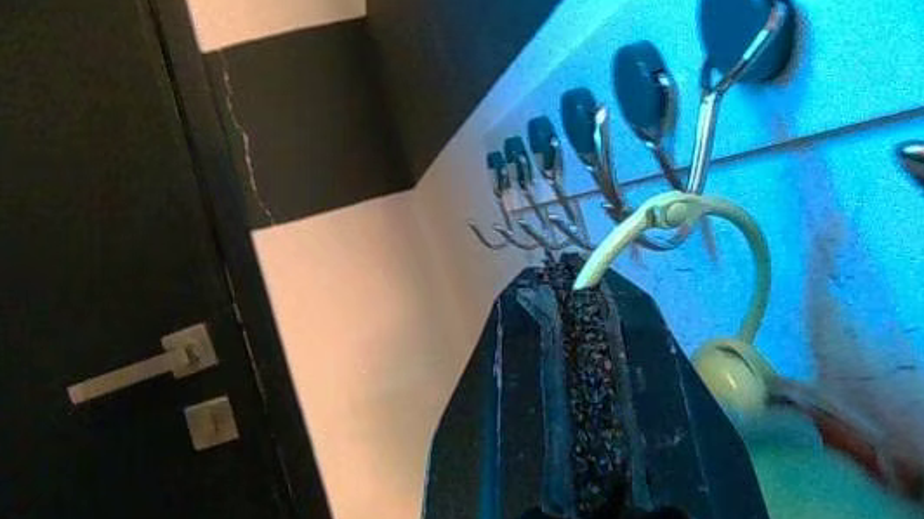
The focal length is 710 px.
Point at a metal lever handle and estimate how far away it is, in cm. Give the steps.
Location: (190, 353)
Edges: (68, 391), (210, 344)
Apparent size = √((210 - 68)² + (391 - 344)²) = 150 px
Physical size ≈ 16.8 cm
Distance from the camera = focal length · physical size / apparent size = 710 · 16.8 / 150 = 79.5 cm
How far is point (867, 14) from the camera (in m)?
0.099
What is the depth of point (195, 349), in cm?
81.6
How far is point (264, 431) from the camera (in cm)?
82.4
